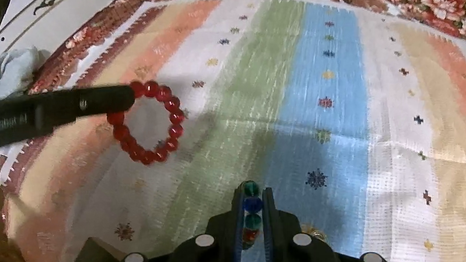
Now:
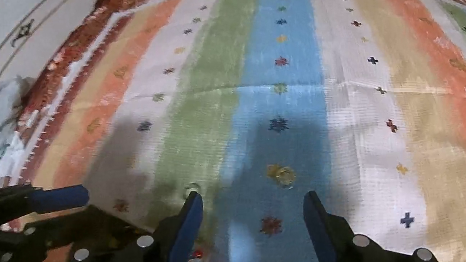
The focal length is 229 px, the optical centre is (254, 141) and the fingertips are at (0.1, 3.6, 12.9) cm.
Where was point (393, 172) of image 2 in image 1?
[420, 248]
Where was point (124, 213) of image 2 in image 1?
[126, 243]
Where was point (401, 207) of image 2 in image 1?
out of view
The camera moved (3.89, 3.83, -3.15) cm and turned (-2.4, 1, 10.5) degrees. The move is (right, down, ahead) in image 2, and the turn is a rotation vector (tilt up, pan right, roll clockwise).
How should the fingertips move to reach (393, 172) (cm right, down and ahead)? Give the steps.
Match in image 1: (420, 248)
Lens distortion: too large to triangulate
Depth by eye ≈ 21.2 cm
Right of the camera ≈ 15.0 cm
Down from the camera ≈ 3.2 cm
From the fingertips = (right, down, depth) - fingertips = (15.0, 3.2, 21.2) - (0.1, 3.6, 12.9) = (14.9, -0.4, 8.3) cm
Between the fingers? no
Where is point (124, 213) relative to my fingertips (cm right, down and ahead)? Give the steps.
Match in image 1: (126, 243)
Lens distortion: too large to triangulate
Depth by eye ≈ 24.0 cm
Right of the camera ≈ -16.1 cm
Down from the camera ≈ 8.9 cm
From the fingertips = (right, down, depth) - fingertips = (-16.1, 8.9, 24.0) - (0.1, 3.6, 12.9) = (-16.2, 5.3, 11.1) cm
Between the fingers? no
